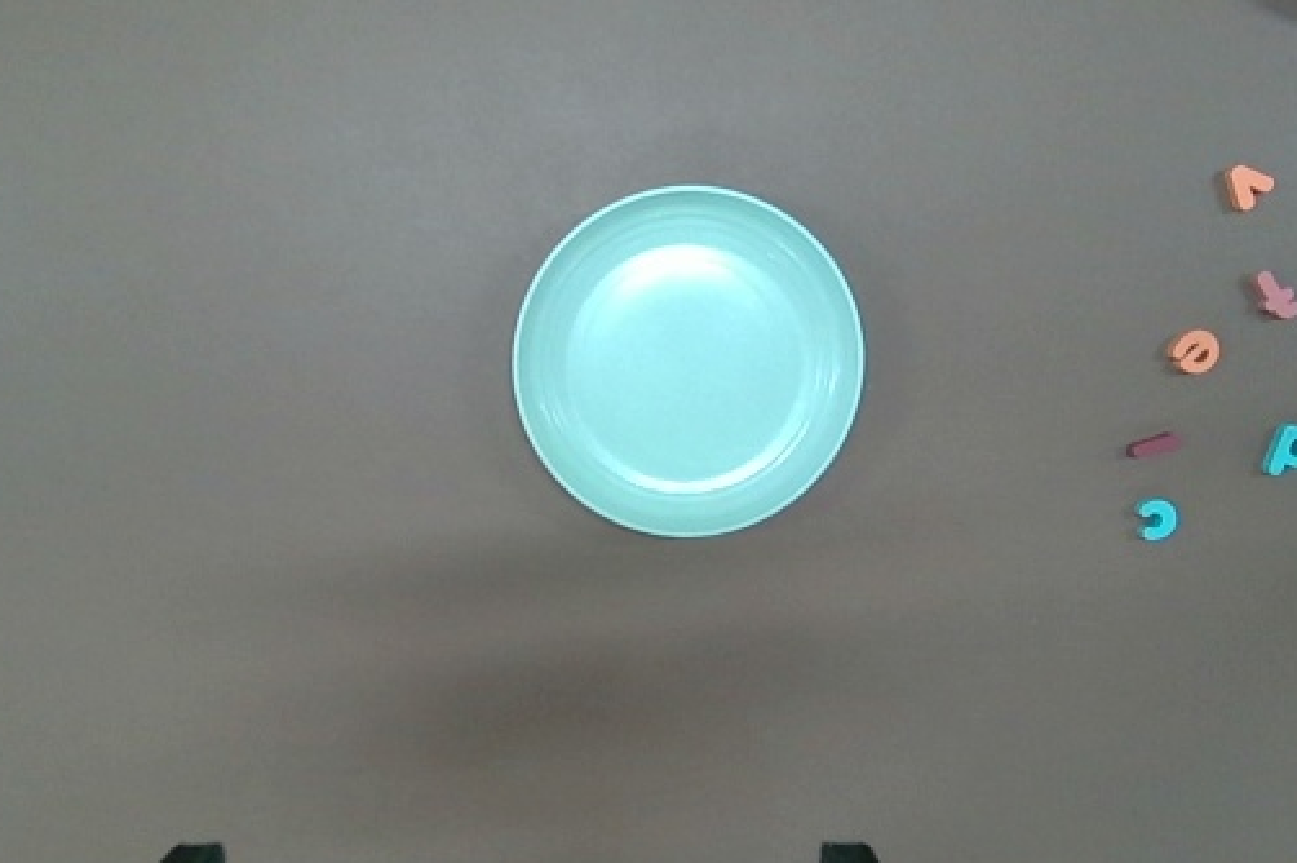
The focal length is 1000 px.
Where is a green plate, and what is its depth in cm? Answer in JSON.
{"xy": [688, 344], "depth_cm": 57.9}
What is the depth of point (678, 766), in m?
0.630
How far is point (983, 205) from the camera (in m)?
0.572
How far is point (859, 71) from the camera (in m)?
0.559
